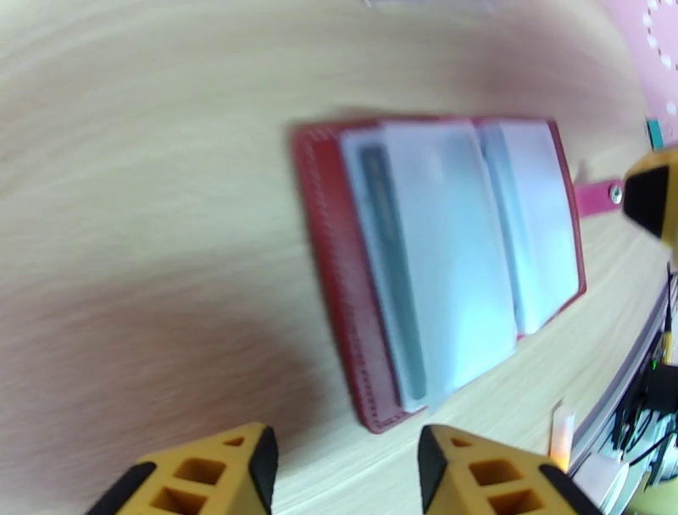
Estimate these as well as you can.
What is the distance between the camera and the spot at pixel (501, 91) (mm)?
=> Relative to the camera, the spot at pixel (501, 91) sits at a depth of 151 millimeters.
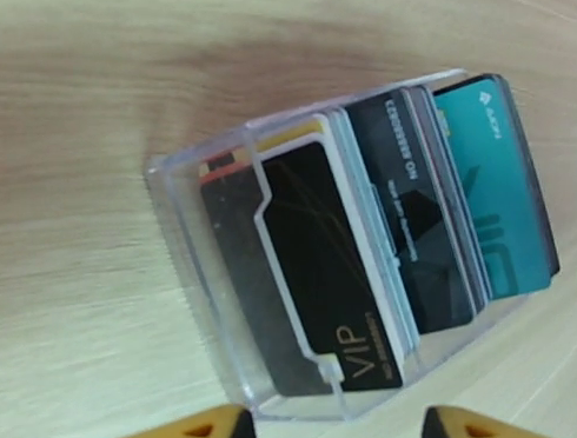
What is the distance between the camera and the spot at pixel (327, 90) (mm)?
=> Relative to the camera, the spot at pixel (327, 90) sits at a depth of 228 millimeters.
